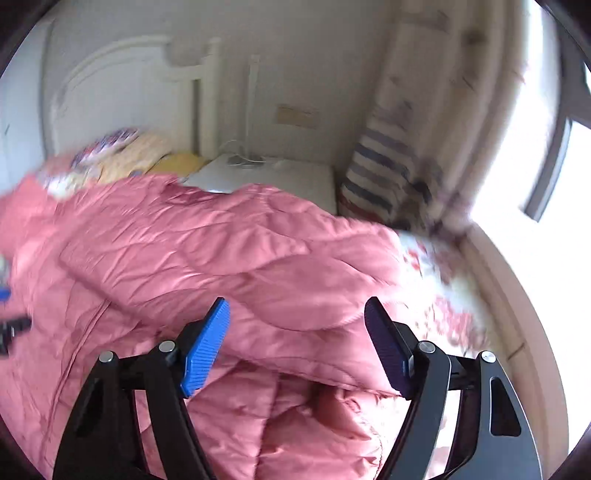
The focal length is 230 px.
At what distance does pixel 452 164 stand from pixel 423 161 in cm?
17.8

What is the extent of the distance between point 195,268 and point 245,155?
0.844 metres

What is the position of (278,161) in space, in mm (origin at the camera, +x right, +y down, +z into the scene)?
(-78, -343, 906)

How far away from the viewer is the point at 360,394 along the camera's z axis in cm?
12.4

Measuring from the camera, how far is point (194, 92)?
750 mm

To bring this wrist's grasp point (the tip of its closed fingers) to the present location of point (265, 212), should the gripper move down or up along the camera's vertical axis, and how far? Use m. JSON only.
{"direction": "up", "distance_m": 0.075}

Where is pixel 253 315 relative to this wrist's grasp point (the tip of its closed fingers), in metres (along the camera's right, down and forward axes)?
(-0.032, 0.014, 0.025)

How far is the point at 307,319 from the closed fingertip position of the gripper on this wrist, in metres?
0.034

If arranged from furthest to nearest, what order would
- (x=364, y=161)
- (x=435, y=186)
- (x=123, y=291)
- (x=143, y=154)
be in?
(x=143, y=154) → (x=364, y=161) → (x=435, y=186) → (x=123, y=291)

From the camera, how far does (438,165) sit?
402 millimetres

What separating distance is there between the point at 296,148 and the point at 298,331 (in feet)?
2.977

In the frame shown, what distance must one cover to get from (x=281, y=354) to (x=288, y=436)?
58mm

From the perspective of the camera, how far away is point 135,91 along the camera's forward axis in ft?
2.348

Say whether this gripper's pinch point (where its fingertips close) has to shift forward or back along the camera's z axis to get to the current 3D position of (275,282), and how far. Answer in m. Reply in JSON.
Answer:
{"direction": "forward", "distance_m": 0.051}

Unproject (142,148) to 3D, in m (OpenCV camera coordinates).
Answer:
(-0.669, -0.413, 0.752)

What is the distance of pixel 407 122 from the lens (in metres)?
0.519

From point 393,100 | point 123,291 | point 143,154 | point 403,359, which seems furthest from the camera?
point 143,154

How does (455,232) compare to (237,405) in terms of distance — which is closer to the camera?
(237,405)

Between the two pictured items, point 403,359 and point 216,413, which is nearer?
point 403,359

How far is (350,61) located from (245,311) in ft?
3.129

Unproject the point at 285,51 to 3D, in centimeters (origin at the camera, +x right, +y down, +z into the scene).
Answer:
(-4.5, -76.1, 66.2)

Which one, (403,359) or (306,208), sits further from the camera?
(306,208)

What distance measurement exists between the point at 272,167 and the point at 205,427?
857mm

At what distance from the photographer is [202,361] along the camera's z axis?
0.074 meters

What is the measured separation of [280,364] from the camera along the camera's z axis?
13.1 centimetres

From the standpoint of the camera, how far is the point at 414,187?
0.486 m

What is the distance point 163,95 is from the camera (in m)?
0.749
